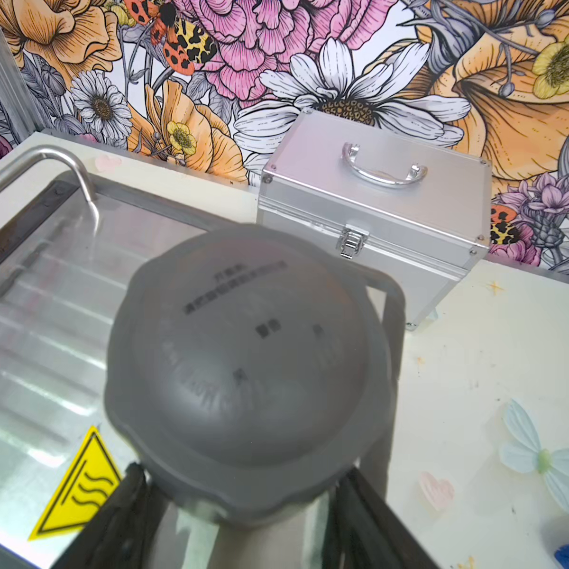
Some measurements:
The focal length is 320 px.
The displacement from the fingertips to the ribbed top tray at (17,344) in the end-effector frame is 9.4 cm to the left, 1.3 cm up and 4.6 cm forward.
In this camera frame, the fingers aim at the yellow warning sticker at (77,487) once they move down.
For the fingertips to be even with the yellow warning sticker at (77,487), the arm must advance 0.5 cm.
